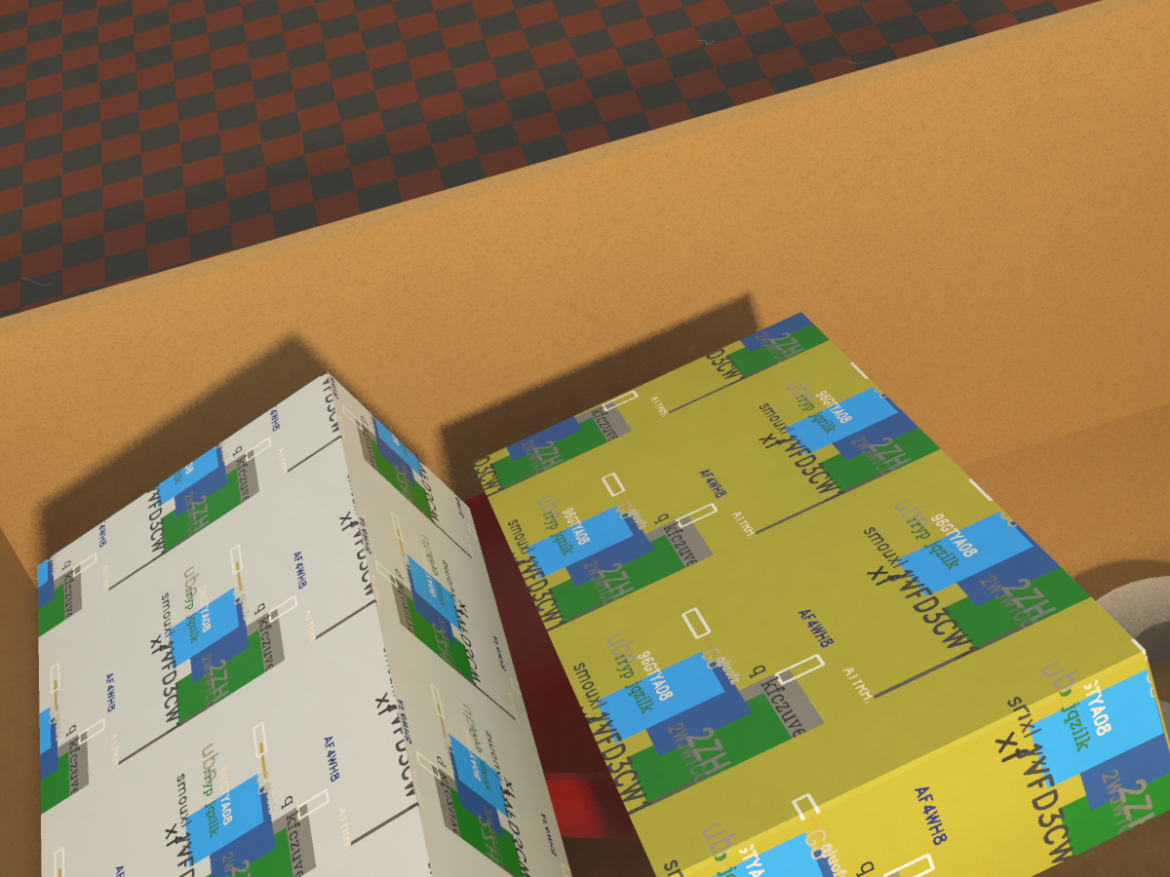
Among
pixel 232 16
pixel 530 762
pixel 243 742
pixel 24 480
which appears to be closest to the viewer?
pixel 243 742

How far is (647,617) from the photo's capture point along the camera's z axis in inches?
15.51

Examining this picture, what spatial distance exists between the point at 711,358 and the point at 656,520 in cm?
7.4

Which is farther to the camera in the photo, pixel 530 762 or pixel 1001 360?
pixel 1001 360

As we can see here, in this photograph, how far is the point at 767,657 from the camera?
1.204 feet

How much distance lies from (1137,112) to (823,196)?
0.100 m

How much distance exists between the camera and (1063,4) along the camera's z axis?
2.696 ft

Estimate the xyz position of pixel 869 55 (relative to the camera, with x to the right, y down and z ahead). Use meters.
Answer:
(0.130, -0.176, 0.819)

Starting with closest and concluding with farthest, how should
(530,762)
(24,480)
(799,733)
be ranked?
(799,733) → (530,762) → (24,480)

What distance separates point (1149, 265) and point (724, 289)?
5.75 inches

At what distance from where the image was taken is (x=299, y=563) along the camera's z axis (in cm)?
39.2

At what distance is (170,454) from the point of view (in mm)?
537

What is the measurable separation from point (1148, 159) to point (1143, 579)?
0.134m

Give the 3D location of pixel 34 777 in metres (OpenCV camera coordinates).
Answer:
(-0.154, 0.095, 0.500)

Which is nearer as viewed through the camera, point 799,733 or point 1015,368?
point 799,733

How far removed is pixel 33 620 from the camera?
0.546 m

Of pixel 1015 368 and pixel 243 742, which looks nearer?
pixel 243 742

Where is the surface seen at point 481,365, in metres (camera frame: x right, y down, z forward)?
(-0.032, -0.022, 0.543)

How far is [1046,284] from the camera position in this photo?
1.894 feet

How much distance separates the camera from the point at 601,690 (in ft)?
1.239

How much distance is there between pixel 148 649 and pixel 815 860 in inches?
6.36

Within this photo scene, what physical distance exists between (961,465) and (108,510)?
0.946 ft

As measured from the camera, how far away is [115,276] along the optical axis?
797mm
